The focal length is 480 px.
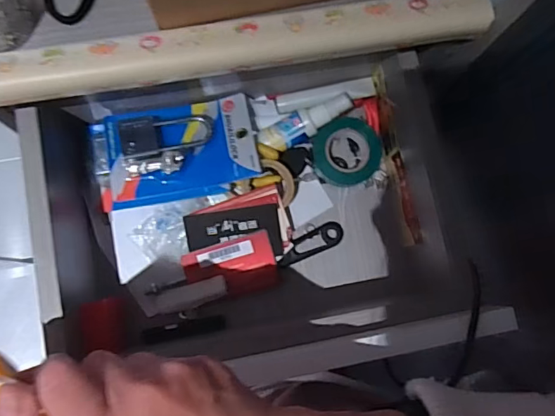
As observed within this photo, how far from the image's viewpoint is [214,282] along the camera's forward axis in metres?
0.45

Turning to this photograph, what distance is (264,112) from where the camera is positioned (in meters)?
0.49

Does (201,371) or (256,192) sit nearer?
(201,371)

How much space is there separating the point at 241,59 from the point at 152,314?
0.832 ft

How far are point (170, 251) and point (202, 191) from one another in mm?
68

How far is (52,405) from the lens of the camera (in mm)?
218

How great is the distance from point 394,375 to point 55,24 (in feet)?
1.69

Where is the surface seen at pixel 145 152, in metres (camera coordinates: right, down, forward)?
(-0.120, -0.051, 0.437)

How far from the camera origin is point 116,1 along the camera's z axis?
0.35m

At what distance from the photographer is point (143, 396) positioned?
22.1cm

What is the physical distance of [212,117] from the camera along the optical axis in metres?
0.46

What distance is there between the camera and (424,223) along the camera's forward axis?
42.5cm

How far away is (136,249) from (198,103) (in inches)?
6.12

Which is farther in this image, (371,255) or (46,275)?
(371,255)

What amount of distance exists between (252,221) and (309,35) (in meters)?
0.18

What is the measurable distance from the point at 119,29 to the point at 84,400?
25.4 centimetres

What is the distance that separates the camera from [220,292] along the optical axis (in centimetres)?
45.1

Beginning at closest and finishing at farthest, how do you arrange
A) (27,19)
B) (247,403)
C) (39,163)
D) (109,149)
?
1. (247,403)
2. (27,19)
3. (39,163)
4. (109,149)

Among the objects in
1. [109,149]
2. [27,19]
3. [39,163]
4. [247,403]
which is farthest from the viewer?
[109,149]

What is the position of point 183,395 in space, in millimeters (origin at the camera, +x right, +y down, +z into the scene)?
(-44, 87, 224)

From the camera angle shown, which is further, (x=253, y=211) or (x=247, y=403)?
(x=253, y=211)

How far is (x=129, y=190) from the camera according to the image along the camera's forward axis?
43.7cm

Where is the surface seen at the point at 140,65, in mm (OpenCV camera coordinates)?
(-97, -102, 341)
